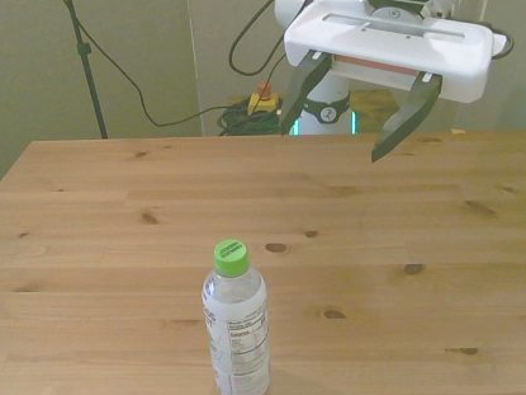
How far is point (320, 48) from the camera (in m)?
0.49
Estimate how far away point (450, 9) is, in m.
0.49
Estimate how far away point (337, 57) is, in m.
0.50
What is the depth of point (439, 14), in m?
0.48
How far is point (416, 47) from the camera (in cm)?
45.6
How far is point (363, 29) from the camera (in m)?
0.49
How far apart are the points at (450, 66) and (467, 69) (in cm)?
1.4
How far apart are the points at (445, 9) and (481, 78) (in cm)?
10.0
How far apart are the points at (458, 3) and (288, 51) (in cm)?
18.0
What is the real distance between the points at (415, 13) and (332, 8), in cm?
8.7
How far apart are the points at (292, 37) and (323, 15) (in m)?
0.04
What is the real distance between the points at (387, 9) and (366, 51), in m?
0.05
